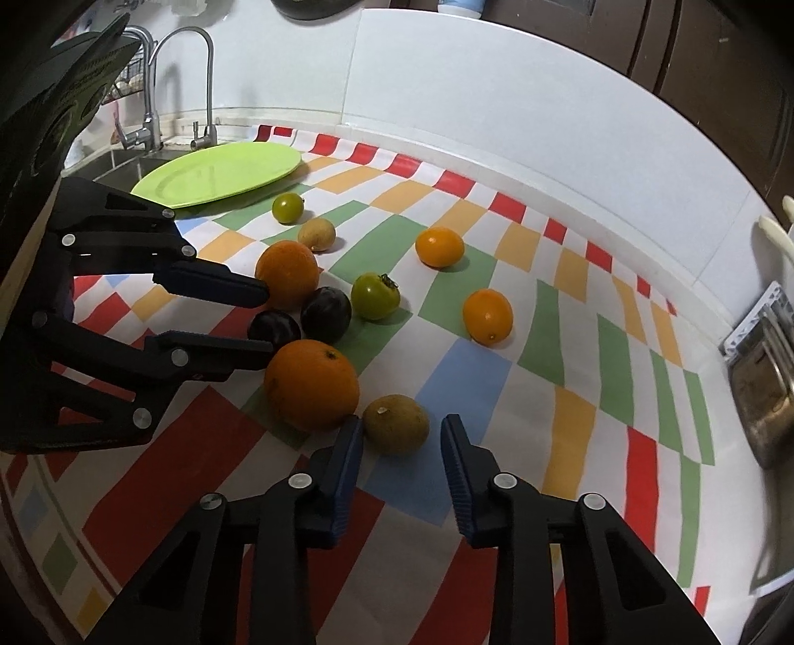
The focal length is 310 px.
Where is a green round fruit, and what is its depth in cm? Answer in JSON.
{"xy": [288, 207], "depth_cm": 22.4}
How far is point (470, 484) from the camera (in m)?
0.075
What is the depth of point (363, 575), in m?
0.095
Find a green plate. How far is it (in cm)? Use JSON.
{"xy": [205, 175], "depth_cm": 28.1}
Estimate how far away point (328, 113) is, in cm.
36.9
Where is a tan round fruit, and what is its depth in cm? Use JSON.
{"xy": [395, 421], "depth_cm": 11.6}
